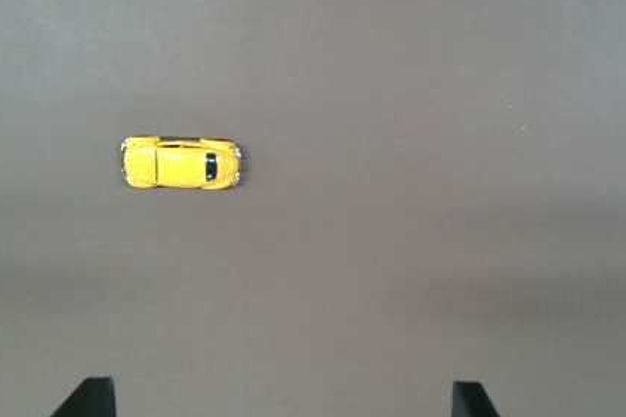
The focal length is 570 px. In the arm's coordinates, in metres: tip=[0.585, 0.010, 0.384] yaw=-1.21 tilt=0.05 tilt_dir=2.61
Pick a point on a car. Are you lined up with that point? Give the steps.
Car: pixel (156, 161)
Spot straight below the gripper: (325, 190)
Offset right in the image ~ -0.150 m
Offset up in the image ~ 0.031 m
Image right, in the arm's axes = (cos(yaw), sin(yaw)) = (cos(-1.21), sin(-1.21)) = (0.353, -0.936)
Image up, in the arm's axes = (-sin(yaw), cos(yaw)) = (0.936, 0.353)
Move = offset right * image right + offset up * image up = -0.150 * (0.353, -0.936) + 0.031 * (0.936, 0.353) = (-0.024, 0.151) m
Goal = tip + move = (0.585, 0.010) + (-0.024, 0.151) = (0.561, 0.161) m
Length of the move = sqrt((-0.024)**2 + 0.151**2) = 0.153 m
Lined up (within 0.02 m)? 0.153 >= 0.02, so no
